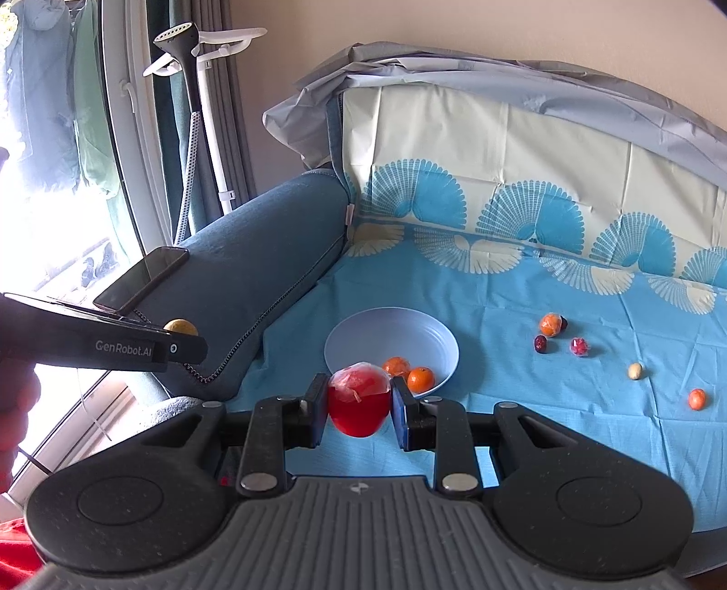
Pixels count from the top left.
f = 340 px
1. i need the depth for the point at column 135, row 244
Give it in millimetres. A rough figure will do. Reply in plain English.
From where the picture was taken, the point at column 135, row 244 is about 1052 mm away.
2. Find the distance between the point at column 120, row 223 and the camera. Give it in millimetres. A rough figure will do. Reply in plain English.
The z-distance from the camera to the point at column 120, row 223 is 1301 mm.
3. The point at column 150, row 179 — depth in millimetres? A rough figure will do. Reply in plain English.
The point at column 150, row 179 sits 991 mm from the camera.
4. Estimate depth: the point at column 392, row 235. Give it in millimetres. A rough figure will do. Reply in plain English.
The distance between the lens and the point at column 392, row 235 is 842 mm.
